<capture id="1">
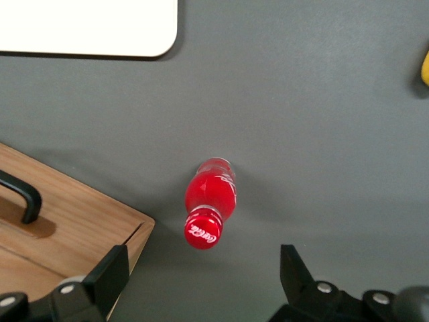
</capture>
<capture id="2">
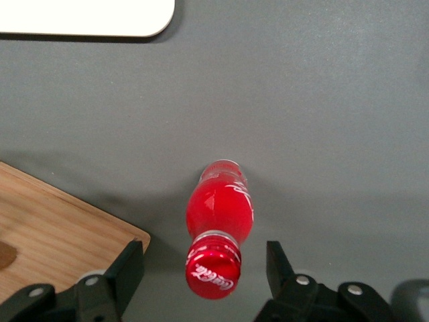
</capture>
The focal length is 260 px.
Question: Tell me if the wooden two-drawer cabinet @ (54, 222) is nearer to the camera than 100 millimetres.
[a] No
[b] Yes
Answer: a

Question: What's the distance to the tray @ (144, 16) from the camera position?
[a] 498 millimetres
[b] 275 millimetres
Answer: b

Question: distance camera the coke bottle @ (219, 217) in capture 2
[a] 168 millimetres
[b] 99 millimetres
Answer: a

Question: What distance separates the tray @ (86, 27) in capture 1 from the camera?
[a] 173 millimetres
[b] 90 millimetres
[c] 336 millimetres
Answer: c

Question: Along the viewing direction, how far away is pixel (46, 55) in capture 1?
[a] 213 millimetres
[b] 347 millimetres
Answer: b

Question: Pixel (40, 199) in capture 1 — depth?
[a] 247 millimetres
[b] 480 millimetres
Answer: a

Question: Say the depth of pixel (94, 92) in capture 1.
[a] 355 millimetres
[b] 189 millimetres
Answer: a

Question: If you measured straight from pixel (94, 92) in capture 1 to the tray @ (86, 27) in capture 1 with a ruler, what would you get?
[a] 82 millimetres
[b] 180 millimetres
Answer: a

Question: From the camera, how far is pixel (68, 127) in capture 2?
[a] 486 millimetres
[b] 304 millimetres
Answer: b

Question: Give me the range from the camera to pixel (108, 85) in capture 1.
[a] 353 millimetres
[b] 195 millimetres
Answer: a

